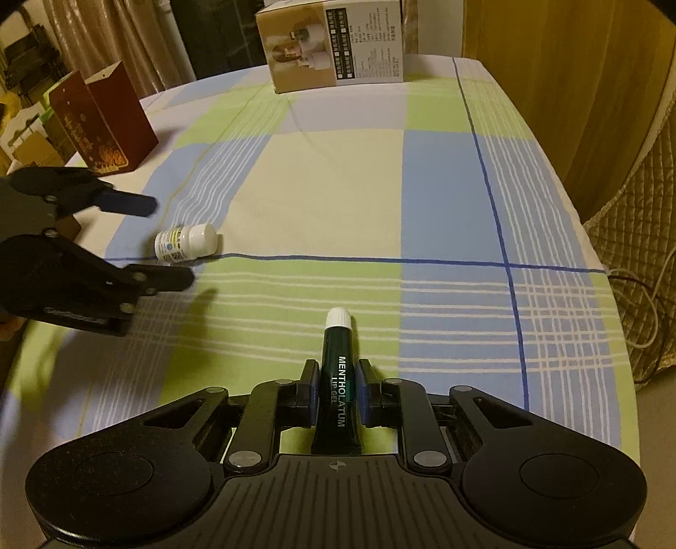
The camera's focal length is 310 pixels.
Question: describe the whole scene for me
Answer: a table is covered with a blue, green and cream checked cloth, and a black gripper in the foreground has a dark tube with a white cap between its fingers. a small white bottle lies on its side to the left, near another black gripper reaching in. a printed carton and a dark red box sit toward the back.

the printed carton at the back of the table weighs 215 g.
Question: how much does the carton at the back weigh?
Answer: it weighs 215 g.

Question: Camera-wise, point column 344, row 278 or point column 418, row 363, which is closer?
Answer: point column 418, row 363

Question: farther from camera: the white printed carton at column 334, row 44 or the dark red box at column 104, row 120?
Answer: white printed carton

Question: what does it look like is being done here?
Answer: it looks like the near gripper is picking up or handling the lip gel tube.

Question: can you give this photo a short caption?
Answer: a black gripper at a dark mentholatum lip gel tube on a checked tablecloth.

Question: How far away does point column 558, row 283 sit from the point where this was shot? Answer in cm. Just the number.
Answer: 17.8

